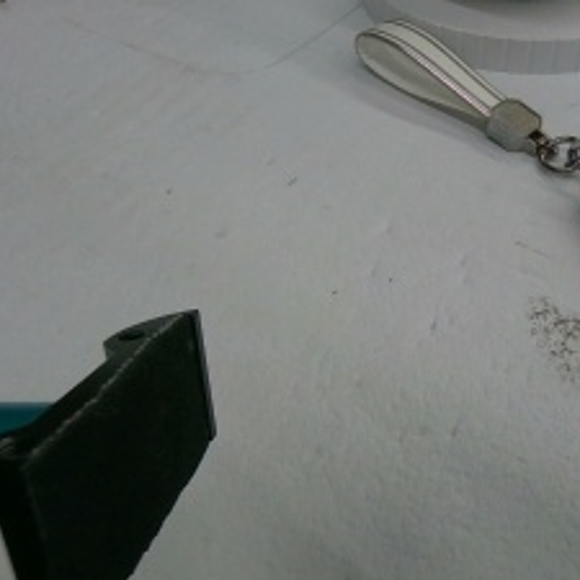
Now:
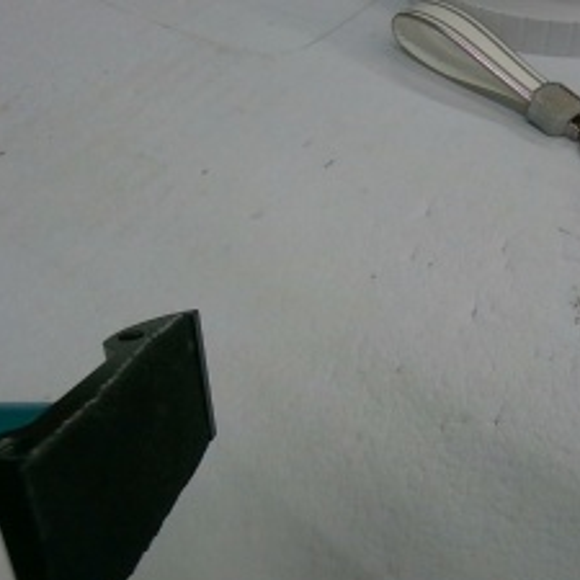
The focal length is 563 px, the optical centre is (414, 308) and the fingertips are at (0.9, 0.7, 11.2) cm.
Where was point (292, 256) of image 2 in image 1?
[255, 273]
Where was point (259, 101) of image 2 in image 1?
[223, 121]
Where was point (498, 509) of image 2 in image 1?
[454, 518]
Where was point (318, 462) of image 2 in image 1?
[277, 478]
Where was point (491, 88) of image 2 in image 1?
[452, 106]
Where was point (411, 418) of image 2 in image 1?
[370, 432]
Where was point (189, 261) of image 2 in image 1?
[152, 280]
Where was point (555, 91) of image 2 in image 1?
[513, 107]
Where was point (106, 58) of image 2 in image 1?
[72, 78]
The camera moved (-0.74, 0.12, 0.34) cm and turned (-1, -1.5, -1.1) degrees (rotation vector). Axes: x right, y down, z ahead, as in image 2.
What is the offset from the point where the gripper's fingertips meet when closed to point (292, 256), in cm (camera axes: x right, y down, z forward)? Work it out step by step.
Match in image 1: (255, 273)
Lens distortion: small
With the camera's turn undone = (255, 273) rotated by (1, 1.5, 1.1) degrees = (271, 261)
Shift in x = 271 - 292 = -21 px
Pixels from centre = 271 - 414 = -143 px
Depth = (focal length × move right - pixels from centre × move ahead) / shift = (563 × (-0.74) - (-143) × 0.34) / (-21) = (-416.62 - (-48.62)) / (-21) = -368 / (-21) = 17.5 cm
Right of the camera = (x - centre x) × depth / focal length = (292 - 414) × 17.5 / 563 = -3.8 cm
Down from the camera = (y - centre y) × depth / focal length = (256 - 308) × 17.5 / 563 = -1.6 cm
Offset = (right, down, depth) - fingertips = (-3.8, -1.6, 17.5) - (0.9, 0.7, 11.2) = (-4.7, -2.3, 6.3) cm
Between the fingers? no
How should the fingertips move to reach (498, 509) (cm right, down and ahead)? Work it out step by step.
Match in image 1: (454, 518)
Lens distortion: small
With the camera's turn undone = (454, 518) rotated by (1, 1.5, 1.1) degrees = (465, 508)
Shift in x = 465 - 498 = -33 px
Pixels from centre = 465 - 414 = 51 px
Depth = (focal length × move right - pixels from centre × move ahead) / shift = (563 × (-0.74) - 51 × 0.34) / (-33) = (-416.62 - 17.34) / (-33) = -433.96 / (-33) = 13.2 cm
Right of the camera = (x - centre x) × depth / focal length = (498 - 414) × 13.2 / 563 = 2.0 cm
Down from the camera = (y - centre y) × depth / focal length = (509 - 308) × 13.2 / 563 = 4.7 cm
Offset = (right, down, depth) - fingertips = (2.0, 4.7, 13.2) - (0.9, 0.7, 11.2) = (1.1, 4.0, 2.0) cm
Between the fingers? no
